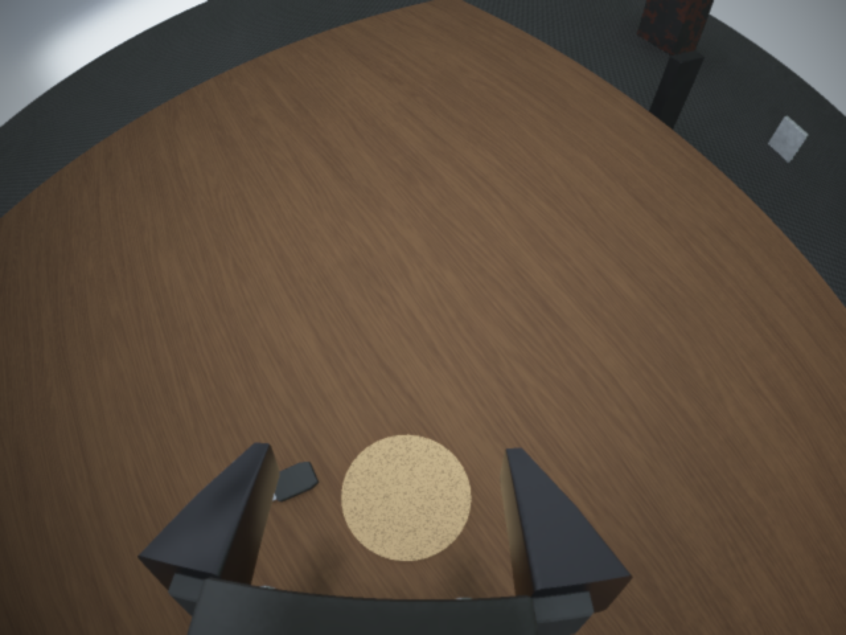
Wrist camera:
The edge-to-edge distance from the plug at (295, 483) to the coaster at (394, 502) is 1.7 cm.
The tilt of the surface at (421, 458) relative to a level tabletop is 0°.
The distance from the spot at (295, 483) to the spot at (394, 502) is 6.7 cm.
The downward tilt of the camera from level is 63°.
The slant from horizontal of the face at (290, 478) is 0°.
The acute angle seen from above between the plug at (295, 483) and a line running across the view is 27°.
